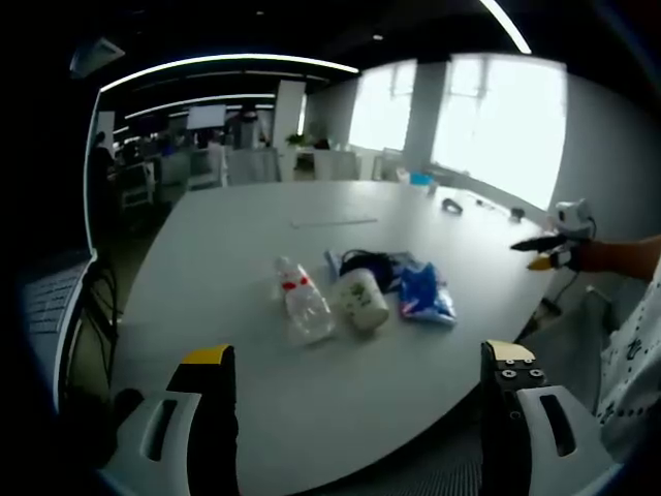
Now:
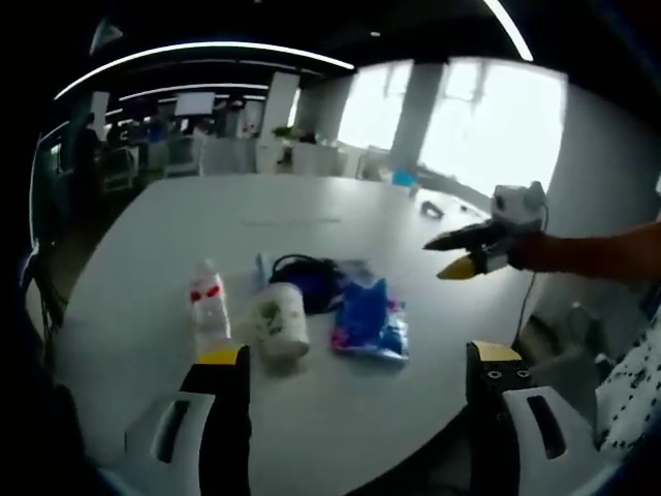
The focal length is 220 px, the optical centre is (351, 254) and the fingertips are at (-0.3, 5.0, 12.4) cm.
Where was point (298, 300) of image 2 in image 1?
[374, 281]
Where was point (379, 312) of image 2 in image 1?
[431, 288]
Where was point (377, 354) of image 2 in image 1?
[435, 318]
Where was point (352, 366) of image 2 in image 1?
[416, 329]
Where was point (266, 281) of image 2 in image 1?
[338, 272]
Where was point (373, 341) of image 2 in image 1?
[431, 308]
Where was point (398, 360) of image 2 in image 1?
[450, 321]
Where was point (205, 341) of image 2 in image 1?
[303, 321]
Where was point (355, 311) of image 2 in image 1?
[412, 290]
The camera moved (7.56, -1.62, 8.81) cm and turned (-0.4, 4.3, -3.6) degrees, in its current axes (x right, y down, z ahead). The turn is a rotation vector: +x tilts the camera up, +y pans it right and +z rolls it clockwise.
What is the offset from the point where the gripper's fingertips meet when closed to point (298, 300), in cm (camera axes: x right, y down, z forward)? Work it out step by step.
In image 1: (374, 281)
Lens distortion: small
With the camera's turn undone = (374, 281) rotated by (0.4, -4.3, 3.6) degrees = (356, 280)
Disparity in x = 356 - 298 = 58 px
Pixels from centre = 356 - 351 = 5 px
Depth = (focal length × move right - pixels from centre × move ahead) / disparity = (220 × 7.56 - 5 × 8.81) / 58 = (1663.2 - 44.05) / 58 = 1619.15 / 58 = 27.9 cm
Right of the camera ≈ -6.9 cm
Down from the camera ≈ 6.0 cm
From the fingertips = (right, down, depth) - fingertips = (-6.9, 6.0, 27.9) - (-0.3, 5.0, 12.4) = (-6.6, 1.0, 15.5) cm
Would closing now pinch that exact spot? no
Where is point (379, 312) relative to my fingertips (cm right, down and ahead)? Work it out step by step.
In image 1: (431, 288)
Lens distortion: too large to triangulate
Estimated depth ≈ 31.0 cm
Right of the camera ≈ 4.1 cm
Down from the camera ≈ 8.5 cm
From the fingertips = (right, down, depth) - fingertips = (4.1, 8.5, 31.0) - (-0.3, 5.0, 12.4) = (4.4, 3.5, 18.6) cm
Would closing now pinch that exact spot? no
